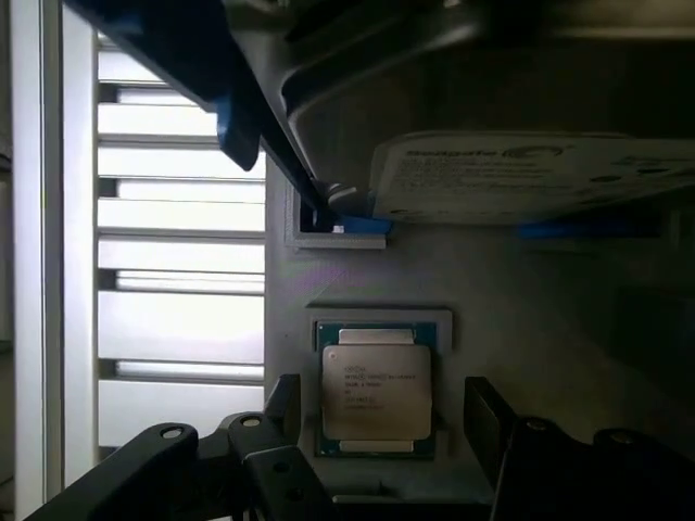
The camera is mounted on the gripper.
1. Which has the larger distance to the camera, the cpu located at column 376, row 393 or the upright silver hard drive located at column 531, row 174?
The more distant is the cpu.
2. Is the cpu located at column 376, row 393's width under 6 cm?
yes
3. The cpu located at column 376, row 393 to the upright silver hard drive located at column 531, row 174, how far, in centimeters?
Around 11.3 cm.
